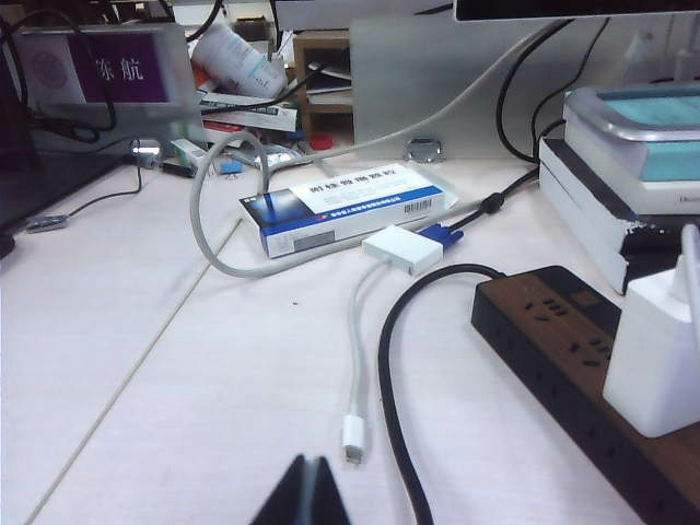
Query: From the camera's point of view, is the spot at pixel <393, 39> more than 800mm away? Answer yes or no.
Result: no
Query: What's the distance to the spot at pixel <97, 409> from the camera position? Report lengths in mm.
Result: about 300mm
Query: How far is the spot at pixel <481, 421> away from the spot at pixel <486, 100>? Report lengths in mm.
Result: about 417mm
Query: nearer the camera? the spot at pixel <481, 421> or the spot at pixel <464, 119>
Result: the spot at pixel <481, 421>
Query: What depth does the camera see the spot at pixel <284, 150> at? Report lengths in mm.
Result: about 652mm
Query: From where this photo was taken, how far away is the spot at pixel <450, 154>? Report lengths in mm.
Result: about 623mm
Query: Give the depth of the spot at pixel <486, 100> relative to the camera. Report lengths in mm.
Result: about 578mm
